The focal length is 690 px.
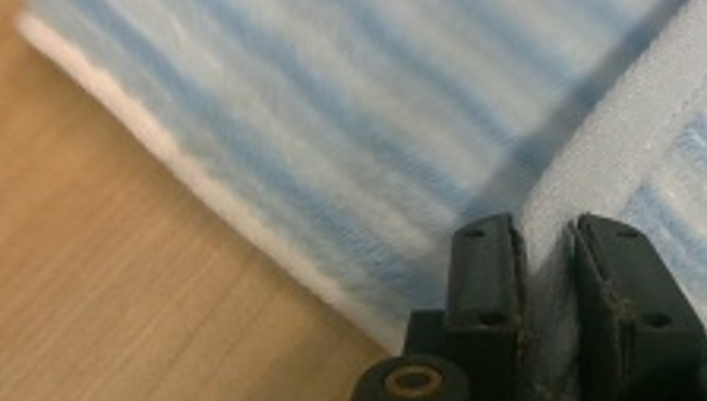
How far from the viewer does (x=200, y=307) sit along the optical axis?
148 millimetres

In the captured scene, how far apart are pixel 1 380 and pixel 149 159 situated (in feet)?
0.17

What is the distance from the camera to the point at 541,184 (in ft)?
0.41

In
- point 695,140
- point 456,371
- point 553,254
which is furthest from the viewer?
point 695,140

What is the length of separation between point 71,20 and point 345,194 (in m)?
0.07

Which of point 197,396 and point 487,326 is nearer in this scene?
point 487,326

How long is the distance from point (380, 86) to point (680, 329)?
0.299 ft

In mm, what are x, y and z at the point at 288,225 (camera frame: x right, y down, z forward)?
(-12, 5, 136)

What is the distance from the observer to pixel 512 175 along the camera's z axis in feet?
0.45

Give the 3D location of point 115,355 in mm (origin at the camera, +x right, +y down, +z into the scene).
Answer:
(-47, 32, 147)

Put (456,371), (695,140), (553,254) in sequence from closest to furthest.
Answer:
(456,371) < (553,254) < (695,140)

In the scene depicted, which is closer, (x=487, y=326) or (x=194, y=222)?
(x=487, y=326)

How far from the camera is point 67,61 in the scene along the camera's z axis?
149 millimetres

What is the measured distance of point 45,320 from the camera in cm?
15.1

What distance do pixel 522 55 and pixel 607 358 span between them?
89 mm

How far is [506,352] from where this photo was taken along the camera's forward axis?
0.08 m

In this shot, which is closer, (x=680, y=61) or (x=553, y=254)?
(x=553, y=254)

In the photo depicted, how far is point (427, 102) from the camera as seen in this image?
0.480ft

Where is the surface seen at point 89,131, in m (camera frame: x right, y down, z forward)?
(-0.056, -0.015, 0.163)

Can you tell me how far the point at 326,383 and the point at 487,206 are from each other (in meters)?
0.05

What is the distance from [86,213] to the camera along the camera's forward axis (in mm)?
157

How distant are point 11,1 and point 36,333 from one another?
0.08 m

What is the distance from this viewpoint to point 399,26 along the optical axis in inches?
6.09
